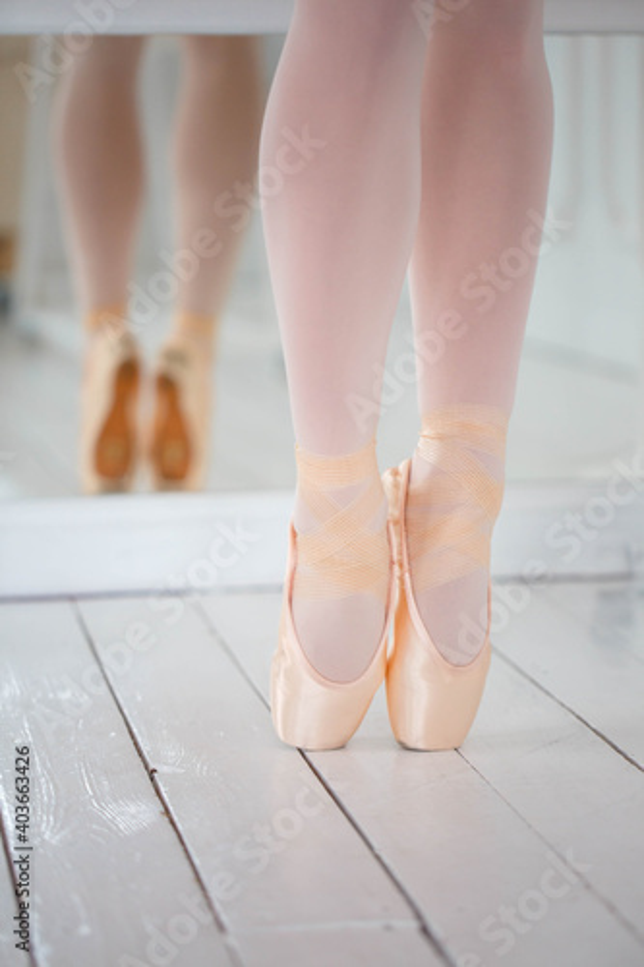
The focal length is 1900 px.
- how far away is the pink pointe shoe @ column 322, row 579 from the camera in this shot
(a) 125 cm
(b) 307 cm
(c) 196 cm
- a
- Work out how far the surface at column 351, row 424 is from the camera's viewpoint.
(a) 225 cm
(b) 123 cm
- b
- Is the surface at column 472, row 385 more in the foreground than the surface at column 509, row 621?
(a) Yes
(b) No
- a
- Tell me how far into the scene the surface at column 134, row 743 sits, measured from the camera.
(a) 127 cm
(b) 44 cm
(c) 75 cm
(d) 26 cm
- a
